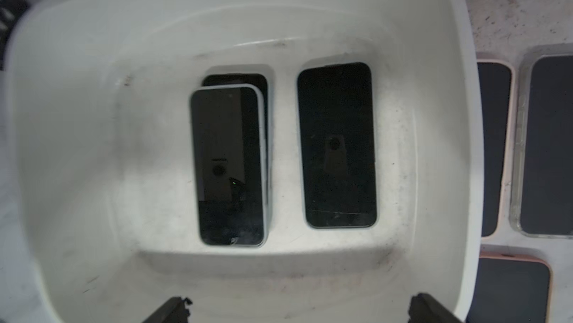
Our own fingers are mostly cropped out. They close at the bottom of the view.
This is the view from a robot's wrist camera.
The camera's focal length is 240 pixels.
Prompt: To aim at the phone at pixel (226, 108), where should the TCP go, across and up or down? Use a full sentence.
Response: Centering the claw on the phone at pixel (226, 108) means moving it 2.9 inches to the left and 1.4 inches up.

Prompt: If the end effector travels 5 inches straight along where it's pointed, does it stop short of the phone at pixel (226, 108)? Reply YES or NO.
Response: YES

